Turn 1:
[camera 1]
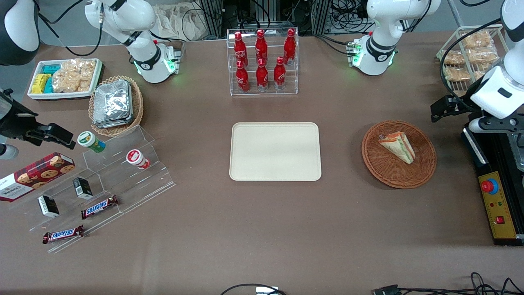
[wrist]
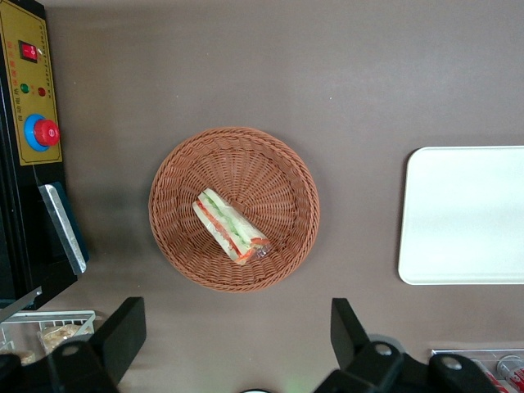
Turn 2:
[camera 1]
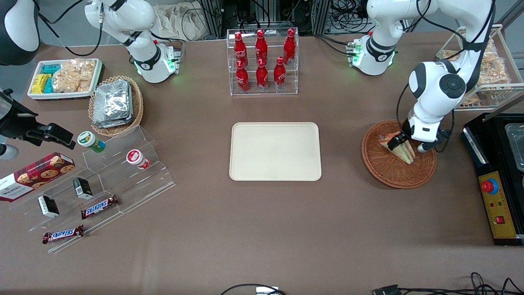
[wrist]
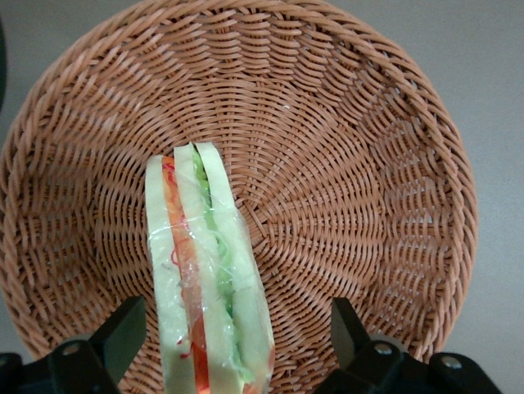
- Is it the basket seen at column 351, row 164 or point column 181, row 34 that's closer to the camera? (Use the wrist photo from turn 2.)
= point column 181, row 34
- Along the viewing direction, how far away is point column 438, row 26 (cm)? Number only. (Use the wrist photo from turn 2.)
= 23.6
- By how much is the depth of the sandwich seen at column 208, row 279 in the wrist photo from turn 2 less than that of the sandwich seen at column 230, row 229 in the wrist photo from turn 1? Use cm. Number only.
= 35.7
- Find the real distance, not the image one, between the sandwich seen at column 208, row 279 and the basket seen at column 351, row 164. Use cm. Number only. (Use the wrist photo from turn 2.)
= 13.5
